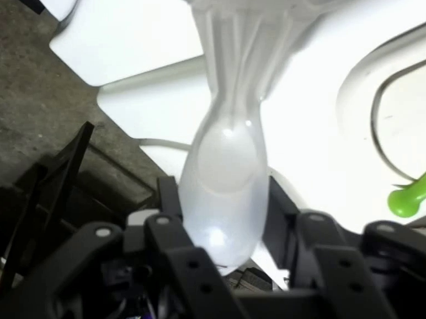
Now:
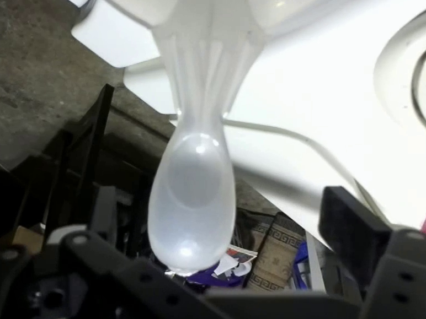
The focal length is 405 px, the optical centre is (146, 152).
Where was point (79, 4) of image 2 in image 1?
[60, 17]
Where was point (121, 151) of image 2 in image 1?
[95, 190]
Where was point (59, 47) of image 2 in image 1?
[44, 81]
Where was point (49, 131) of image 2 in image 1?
[23, 163]
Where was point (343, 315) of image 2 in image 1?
on the gripper
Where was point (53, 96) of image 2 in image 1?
[32, 128]
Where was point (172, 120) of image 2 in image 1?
[143, 146]
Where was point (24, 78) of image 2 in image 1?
[5, 107]
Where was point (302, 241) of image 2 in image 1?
hidden
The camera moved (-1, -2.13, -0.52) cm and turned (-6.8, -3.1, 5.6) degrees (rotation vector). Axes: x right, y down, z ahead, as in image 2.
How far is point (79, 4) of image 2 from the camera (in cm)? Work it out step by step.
Same point in image 1: (60, 17)
Lens distortion: small
Corrected for the turn = (60, 17) rotated by (6.8, 3.1, -5.6) degrees = (64, -28)
Shift in y = -28 - 4 = -32 px
Pixels from centre = -28 - 152 = -180 px
Depth = (focal length · move down - pixels from centre · move ahead) / shift = (405 · (-2.13) - (-180) · (-0.52)) / (-32) = (-862.65 - 93.6) / (-32) = -956.25 / (-32) = 29.9 cm
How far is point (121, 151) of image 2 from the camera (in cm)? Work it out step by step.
Same point in image 1: (95, 190)
Lens distortion: small
Corrected for the turn = (95, 190) rotated by (6.8, 3.1, -5.6) degrees = (119, 145)
Shift in y = 145 - 151 = -6 px, too small to triangulate
Depth ≈ 167.9 cm
